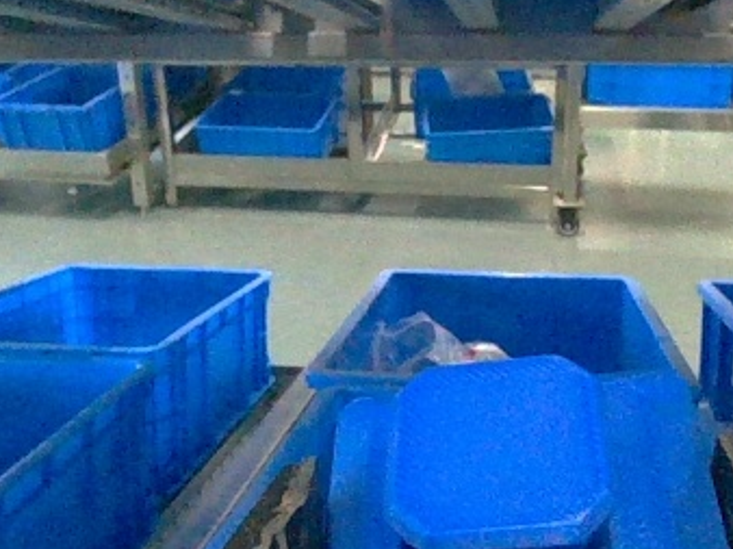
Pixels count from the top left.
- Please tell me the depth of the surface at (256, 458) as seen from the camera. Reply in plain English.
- It's about 0.96 meters away.
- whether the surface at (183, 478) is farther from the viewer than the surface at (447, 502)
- yes
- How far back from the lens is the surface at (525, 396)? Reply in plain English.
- Close to 0.08 meters.
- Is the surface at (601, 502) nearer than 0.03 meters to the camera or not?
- no
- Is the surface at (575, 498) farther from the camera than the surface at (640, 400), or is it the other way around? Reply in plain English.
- It would be the surface at (640, 400).
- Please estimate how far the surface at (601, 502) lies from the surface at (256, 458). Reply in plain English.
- approx 0.91 meters
